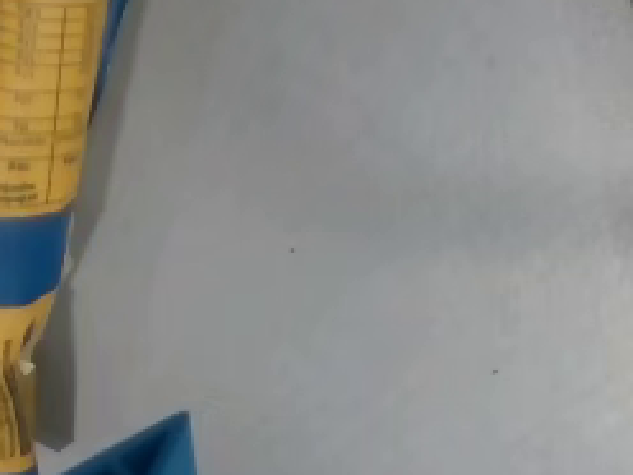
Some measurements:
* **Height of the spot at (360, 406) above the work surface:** 0cm
